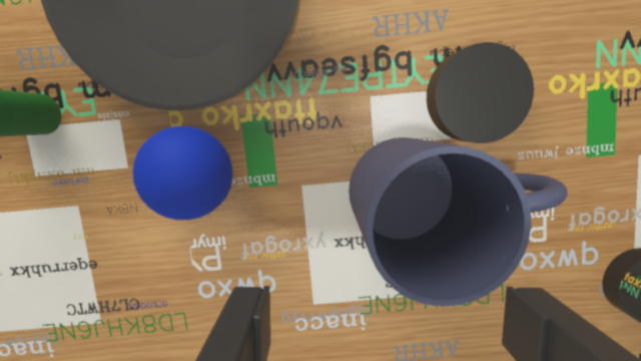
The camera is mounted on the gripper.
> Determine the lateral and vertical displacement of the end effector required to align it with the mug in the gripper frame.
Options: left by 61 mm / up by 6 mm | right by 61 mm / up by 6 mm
right by 61 mm / up by 6 mm
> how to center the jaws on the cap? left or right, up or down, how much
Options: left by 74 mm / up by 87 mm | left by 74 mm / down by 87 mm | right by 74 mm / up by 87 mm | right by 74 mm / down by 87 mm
right by 74 mm / up by 87 mm
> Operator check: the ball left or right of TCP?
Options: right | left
left
